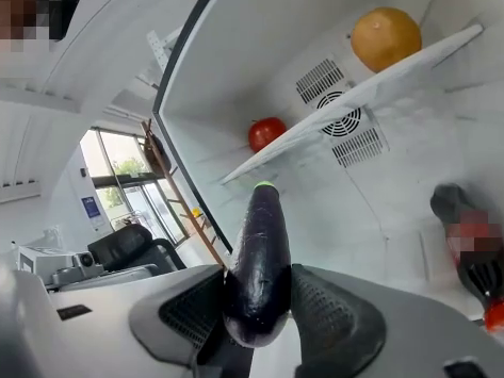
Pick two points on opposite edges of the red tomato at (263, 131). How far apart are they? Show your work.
True span ~ 7.6 cm
Opposite edges: (249, 142), (281, 119)
Span in pixels = sqrt((281 - 249)**2 + (142 - 119)**2) = 39 px
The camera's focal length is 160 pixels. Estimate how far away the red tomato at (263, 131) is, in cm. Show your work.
Distance from the camera = focal length * true span / span in pixels = 160 * 7.6 / 39 = 31.2 cm
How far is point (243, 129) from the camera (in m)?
0.332
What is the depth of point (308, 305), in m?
0.080
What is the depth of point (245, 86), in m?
0.288
